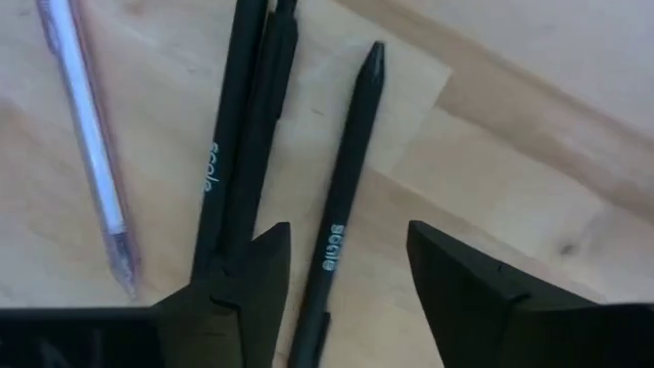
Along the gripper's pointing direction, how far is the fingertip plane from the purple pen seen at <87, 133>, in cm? About 2.1 cm along the axis.
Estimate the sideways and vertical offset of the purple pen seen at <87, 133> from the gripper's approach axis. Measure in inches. Move the gripper 3.8 in left and 1.2 in up.
